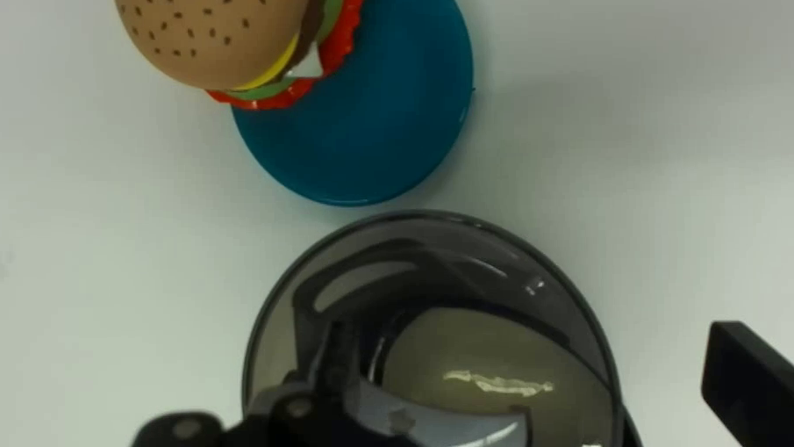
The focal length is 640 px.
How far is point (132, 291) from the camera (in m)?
0.292
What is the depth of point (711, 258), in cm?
23.6
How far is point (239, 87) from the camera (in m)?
0.206
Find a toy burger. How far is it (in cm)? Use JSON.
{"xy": [236, 9], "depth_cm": 18.6}
